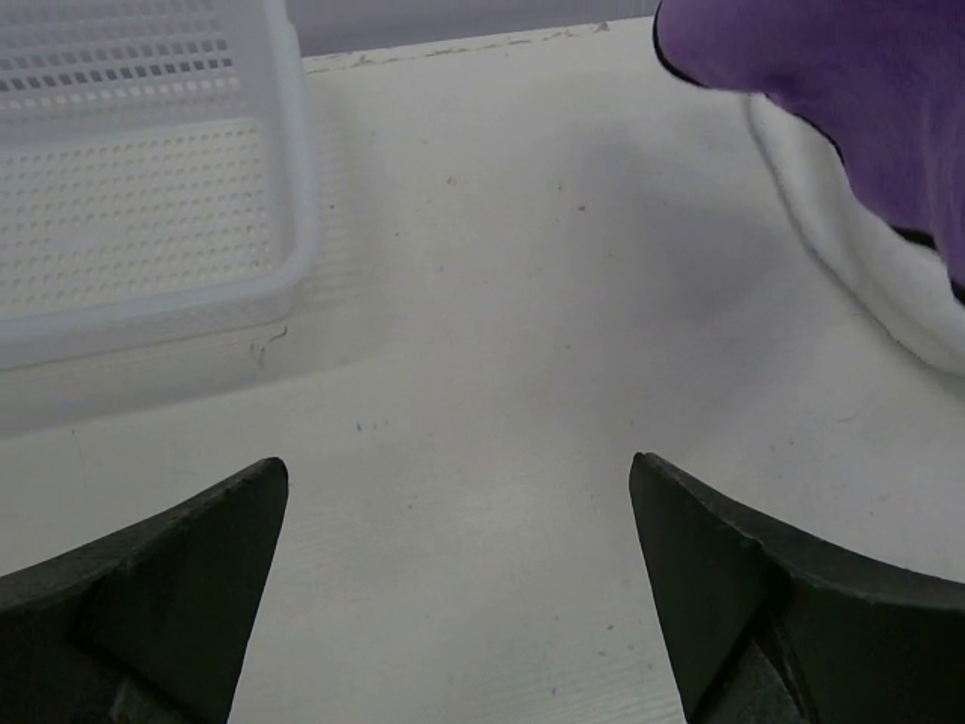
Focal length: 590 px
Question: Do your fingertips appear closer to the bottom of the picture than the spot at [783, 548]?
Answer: No.

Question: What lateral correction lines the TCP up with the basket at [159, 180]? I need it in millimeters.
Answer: Left 251 mm.

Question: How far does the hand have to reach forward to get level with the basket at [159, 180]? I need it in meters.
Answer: Approximately 0.334 m.

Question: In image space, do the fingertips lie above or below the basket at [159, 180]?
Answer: Below.

